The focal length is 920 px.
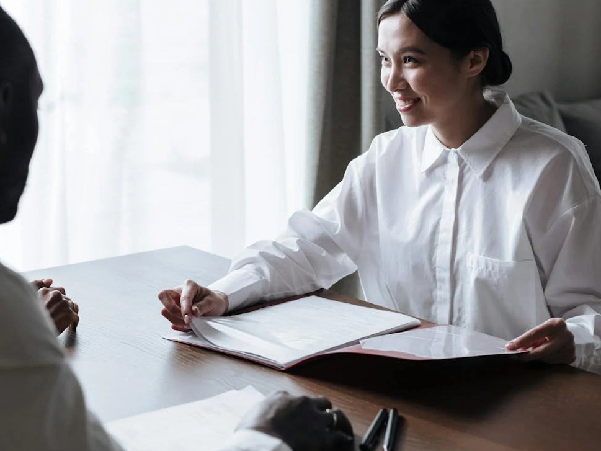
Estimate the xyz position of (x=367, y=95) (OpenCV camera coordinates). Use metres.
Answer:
(0.19, -0.38, 2.68)

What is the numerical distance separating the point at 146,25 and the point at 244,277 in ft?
3.78

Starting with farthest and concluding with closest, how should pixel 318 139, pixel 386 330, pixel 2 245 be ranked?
1. pixel 318 139
2. pixel 2 245
3. pixel 386 330

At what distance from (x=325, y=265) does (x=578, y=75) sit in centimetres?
213

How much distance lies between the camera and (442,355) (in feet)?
3.77

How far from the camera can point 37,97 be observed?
83 centimetres

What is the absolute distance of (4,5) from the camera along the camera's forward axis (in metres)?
2.11

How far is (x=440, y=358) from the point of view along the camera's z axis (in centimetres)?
114

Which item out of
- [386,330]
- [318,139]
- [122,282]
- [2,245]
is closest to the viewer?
[386,330]

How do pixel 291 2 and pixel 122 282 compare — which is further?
pixel 291 2

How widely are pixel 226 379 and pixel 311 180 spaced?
156 cm

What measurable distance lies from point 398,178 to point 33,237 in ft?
3.18

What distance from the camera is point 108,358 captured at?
1.23 m

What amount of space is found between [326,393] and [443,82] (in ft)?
2.43

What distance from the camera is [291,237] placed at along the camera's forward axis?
1.68 m

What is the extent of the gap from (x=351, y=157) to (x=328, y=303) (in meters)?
1.34

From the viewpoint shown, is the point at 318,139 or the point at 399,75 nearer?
the point at 399,75

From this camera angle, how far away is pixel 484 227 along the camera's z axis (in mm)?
1649

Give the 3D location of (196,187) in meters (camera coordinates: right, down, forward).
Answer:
(-0.30, -0.11, 2.59)

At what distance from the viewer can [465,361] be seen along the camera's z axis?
1.21 m

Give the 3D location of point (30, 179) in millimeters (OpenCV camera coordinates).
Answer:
(-658, -112, 2204)

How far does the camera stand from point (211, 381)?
45.8 inches

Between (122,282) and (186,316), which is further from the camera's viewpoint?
(122,282)
